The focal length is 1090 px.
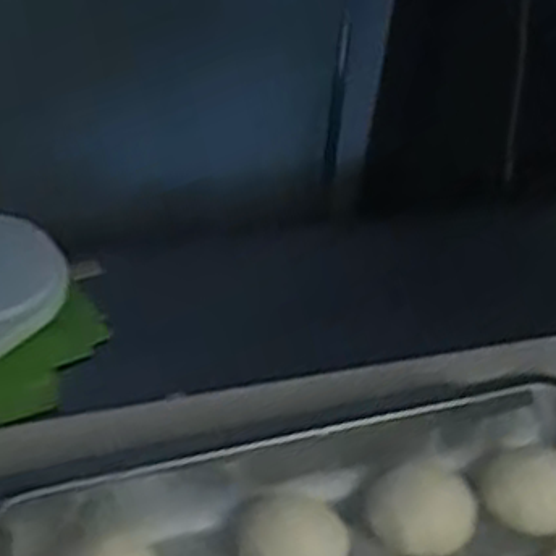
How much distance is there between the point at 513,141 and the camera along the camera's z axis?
127.5 cm

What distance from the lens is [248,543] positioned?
0.62m

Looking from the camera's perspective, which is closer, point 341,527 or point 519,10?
point 341,527

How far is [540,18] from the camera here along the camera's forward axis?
121.8cm

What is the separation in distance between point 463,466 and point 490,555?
7.5cm

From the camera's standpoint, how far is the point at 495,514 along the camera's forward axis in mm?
662

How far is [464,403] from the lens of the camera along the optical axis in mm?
710

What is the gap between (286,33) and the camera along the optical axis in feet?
5.44

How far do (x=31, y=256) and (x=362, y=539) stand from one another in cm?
37.7

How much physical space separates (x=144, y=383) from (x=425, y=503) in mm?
293

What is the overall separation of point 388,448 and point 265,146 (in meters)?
1.26

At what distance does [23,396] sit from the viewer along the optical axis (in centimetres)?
83.3

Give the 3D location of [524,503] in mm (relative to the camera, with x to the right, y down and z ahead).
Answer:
(149, 136, 662)

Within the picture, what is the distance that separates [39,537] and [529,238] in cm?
62.4

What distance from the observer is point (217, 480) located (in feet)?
2.17

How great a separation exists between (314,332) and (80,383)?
0.664ft

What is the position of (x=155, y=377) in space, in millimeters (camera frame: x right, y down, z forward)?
(-98, 80, 880)

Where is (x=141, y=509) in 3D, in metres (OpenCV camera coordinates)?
(-0.080, 0.135, 0.642)

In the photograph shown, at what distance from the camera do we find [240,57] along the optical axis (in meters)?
1.64
